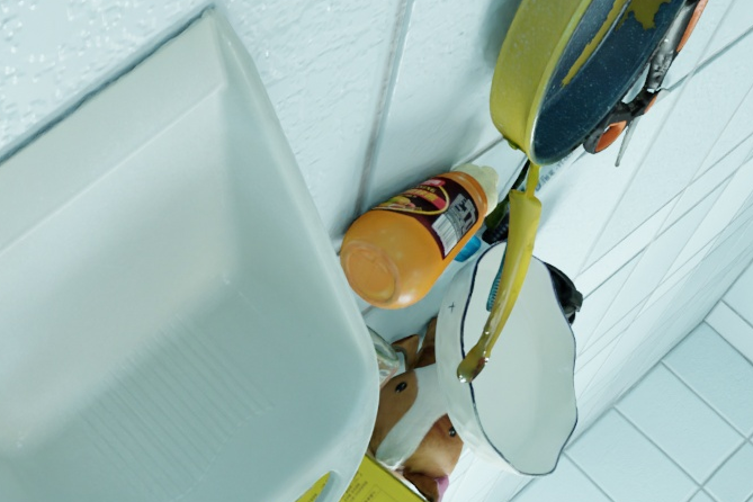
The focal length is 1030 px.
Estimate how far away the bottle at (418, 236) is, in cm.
70.7
